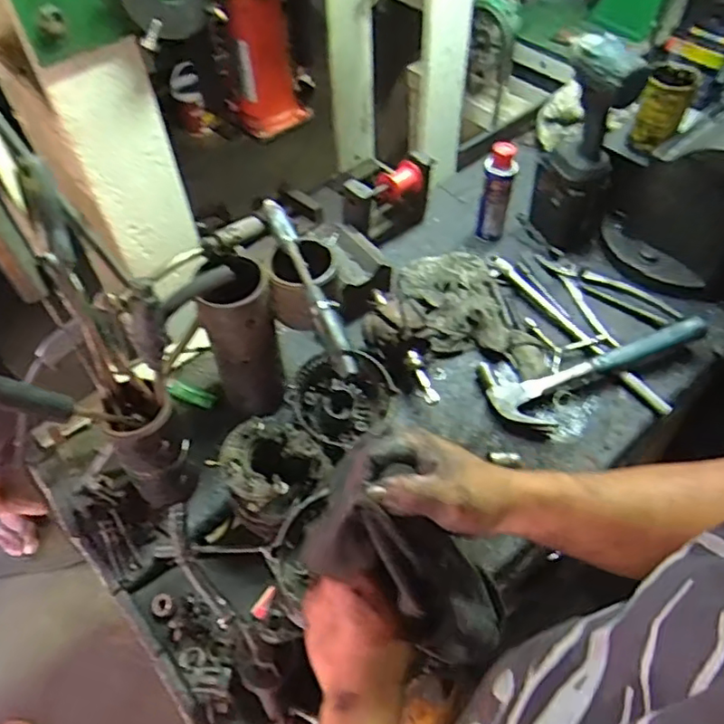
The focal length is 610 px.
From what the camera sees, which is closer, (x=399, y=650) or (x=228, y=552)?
(x=399, y=650)

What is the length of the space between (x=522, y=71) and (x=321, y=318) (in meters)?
1.343

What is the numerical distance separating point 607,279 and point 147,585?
32.50 inches

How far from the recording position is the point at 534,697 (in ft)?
1.185

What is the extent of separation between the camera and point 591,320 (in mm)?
963

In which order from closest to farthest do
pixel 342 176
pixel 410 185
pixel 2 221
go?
pixel 2 221, pixel 410 185, pixel 342 176

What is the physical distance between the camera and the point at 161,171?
2.939ft

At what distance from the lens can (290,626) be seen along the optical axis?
56.0 centimetres

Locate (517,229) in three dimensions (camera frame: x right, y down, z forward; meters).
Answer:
(0.288, -0.246, 1.122)

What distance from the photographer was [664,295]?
97.6 centimetres

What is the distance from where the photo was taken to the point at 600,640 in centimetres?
35.4

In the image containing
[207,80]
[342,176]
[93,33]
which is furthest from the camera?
[342,176]

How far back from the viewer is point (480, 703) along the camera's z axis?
415 millimetres

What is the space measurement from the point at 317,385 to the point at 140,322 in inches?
12.47

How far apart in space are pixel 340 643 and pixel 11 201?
0.505 meters

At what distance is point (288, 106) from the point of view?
111.9cm

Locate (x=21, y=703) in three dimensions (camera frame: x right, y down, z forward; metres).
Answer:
(-0.792, 0.794, 1.406)

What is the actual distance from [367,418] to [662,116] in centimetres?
61.9

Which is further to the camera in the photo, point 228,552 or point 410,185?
point 410,185

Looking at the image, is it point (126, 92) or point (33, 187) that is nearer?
point (33, 187)

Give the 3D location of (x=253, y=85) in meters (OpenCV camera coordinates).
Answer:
(-0.189, -0.484, 1.059)

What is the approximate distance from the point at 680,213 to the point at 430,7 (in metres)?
0.796

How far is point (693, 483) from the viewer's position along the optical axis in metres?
0.472
